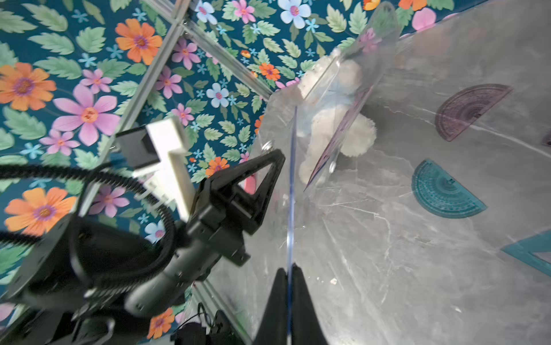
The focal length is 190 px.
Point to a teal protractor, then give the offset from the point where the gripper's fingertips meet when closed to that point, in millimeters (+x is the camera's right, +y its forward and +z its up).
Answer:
(444,193), offset (239, 195, 14)

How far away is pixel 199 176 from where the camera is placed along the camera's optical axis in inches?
29.03

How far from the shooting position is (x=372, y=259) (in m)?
0.329

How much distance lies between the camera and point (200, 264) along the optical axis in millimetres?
185

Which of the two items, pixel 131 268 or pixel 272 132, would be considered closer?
pixel 131 268

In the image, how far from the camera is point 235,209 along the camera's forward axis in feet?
0.634

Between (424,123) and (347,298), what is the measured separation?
1.043 ft

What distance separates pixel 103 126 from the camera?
1.807 ft

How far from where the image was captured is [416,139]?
34.6 cm

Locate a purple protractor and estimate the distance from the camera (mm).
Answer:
(468, 110), 305 mm

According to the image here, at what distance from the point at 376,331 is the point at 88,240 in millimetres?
369

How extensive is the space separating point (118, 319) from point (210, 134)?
0.645 meters

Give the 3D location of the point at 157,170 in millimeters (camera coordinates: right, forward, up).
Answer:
(-109, 165, -2)

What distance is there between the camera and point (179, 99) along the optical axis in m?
0.677

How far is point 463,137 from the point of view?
0.297 meters

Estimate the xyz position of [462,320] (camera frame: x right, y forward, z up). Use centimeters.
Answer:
(21.5, 23.4, -17.3)

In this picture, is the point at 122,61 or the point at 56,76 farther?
the point at 122,61

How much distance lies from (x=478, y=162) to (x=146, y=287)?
1.415 feet

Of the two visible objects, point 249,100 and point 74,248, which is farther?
point 249,100
